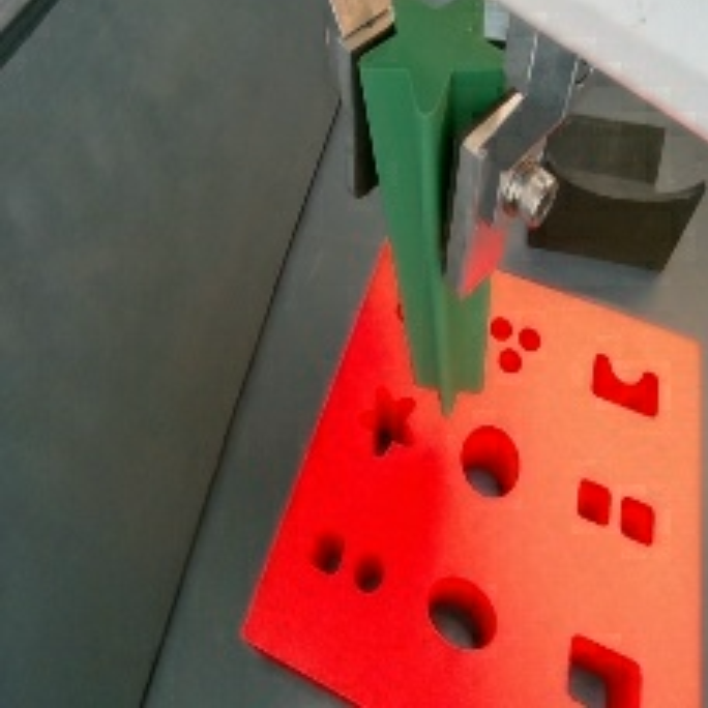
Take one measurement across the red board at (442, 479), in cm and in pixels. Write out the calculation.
Actual size ~ 24.2 cm
Edge pixels: (299, 479), (700, 479)
Apparent size = 700 - 299 = 401 px
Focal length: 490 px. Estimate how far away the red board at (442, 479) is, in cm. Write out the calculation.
Depth = focal length * actual size / apparent size = 490 * 24.2 / 401 = 29.6 cm
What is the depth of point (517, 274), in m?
0.425
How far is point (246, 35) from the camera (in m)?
0.440
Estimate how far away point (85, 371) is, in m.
0.293
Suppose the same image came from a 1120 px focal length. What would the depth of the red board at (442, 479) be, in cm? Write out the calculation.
Depth = focal length * actual size / apparent size = 1120 * 24.2 / 401 = 67.6 cm
